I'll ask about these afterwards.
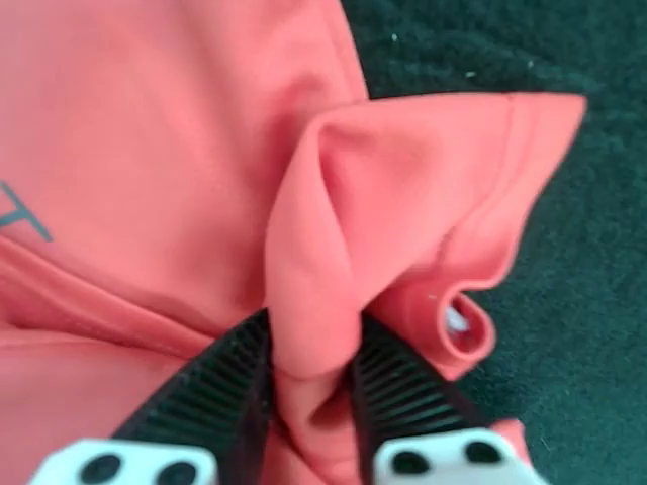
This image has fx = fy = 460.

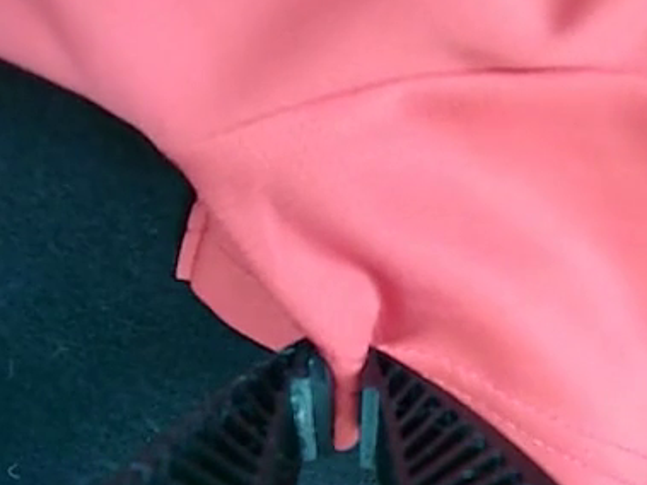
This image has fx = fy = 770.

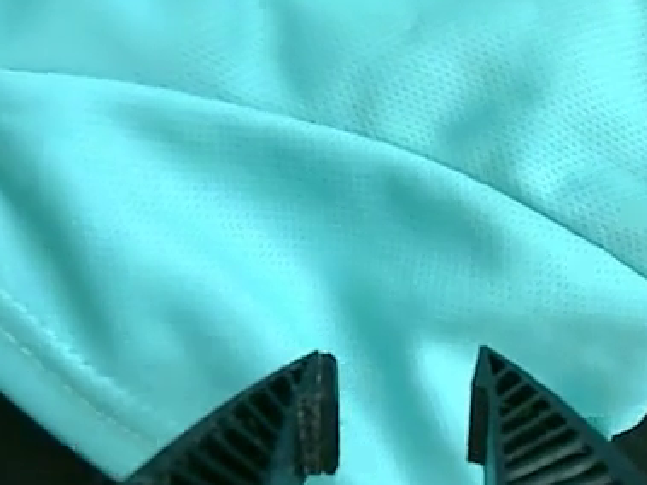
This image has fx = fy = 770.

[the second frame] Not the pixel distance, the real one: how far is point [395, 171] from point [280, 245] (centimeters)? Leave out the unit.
2.3
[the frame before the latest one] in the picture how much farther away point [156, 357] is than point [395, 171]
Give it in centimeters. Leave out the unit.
4.8
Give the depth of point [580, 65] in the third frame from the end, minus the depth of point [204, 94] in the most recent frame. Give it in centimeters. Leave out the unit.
-5.2
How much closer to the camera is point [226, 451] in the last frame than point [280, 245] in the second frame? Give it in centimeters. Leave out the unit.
2.7
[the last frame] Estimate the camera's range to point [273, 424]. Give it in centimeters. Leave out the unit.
11.2
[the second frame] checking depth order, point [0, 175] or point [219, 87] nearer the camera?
point [219, 87]
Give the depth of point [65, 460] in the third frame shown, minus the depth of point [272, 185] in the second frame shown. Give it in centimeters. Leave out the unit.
2.8
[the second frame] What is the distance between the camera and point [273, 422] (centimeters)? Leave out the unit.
10.9
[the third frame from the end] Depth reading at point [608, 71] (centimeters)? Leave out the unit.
10.2
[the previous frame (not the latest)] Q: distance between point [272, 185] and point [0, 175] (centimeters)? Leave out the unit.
6.6
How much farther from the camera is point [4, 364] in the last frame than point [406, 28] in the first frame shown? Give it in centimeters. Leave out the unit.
5.4
